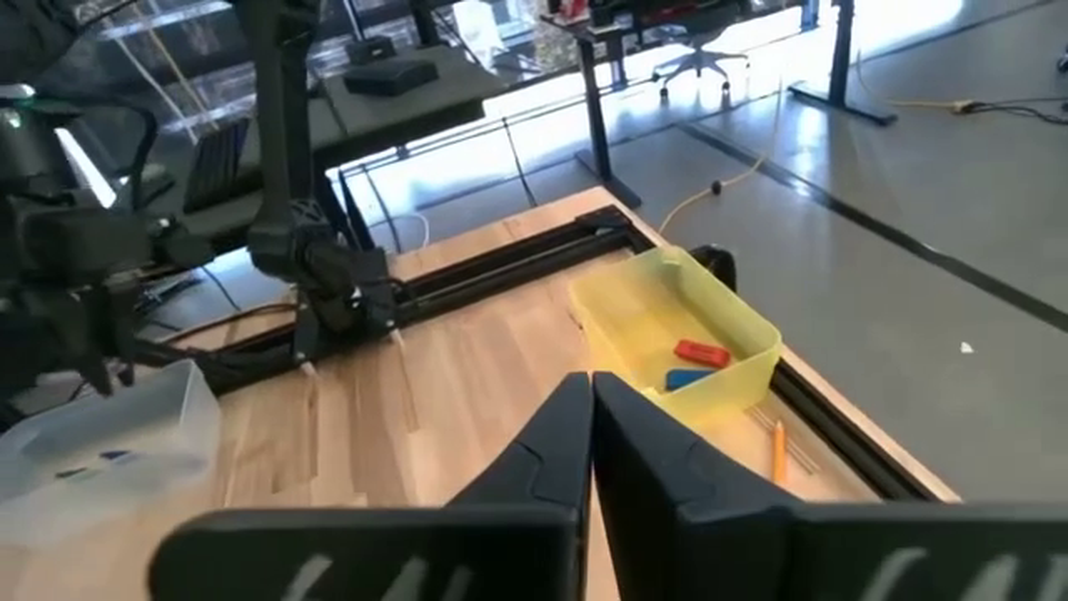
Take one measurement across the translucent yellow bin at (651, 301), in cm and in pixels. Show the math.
Actual size ≈ 20.3 cm
Opposite edges: (594, 271), (753, 405)
Size in pixels = √((753 − 594)² + (405 − 271)²) = 208 px
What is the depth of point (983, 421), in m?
1.38
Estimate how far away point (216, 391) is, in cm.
62.5
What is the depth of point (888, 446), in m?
0.40
